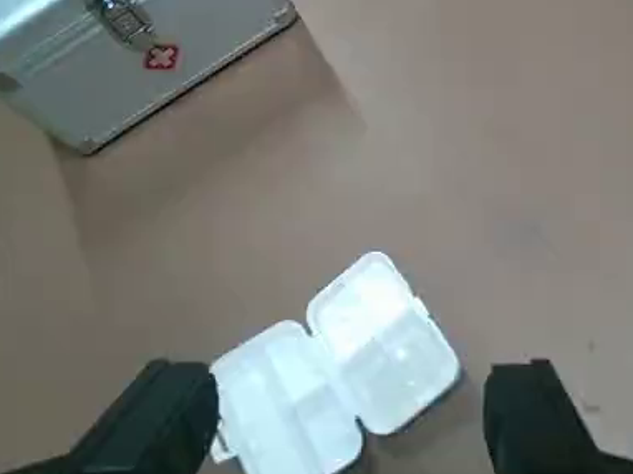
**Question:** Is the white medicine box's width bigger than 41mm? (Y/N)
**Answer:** Y

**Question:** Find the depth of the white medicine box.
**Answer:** 425mm

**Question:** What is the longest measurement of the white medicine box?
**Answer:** 155mm

